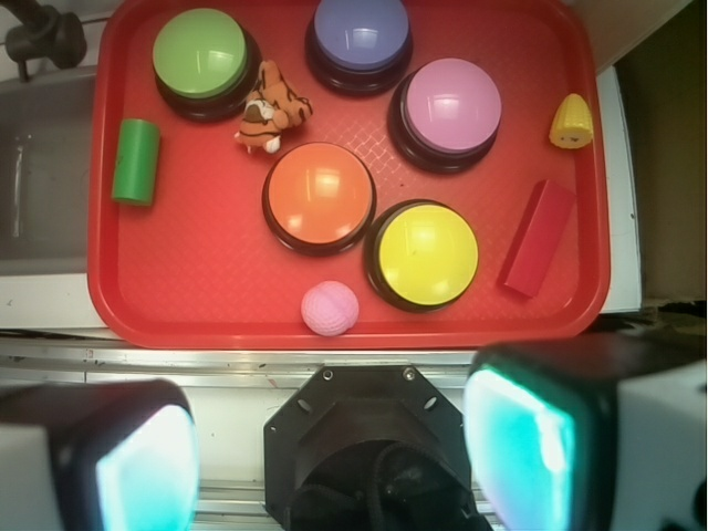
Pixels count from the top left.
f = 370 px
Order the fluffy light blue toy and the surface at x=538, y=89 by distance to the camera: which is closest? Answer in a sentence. I'd need a view that shows the fluffy light blue toy, and this one doesn't.
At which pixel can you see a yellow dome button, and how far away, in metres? x=428, y=252, 0.251 m
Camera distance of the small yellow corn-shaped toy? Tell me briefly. 0.273 m.
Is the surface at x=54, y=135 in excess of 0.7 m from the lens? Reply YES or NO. NO.
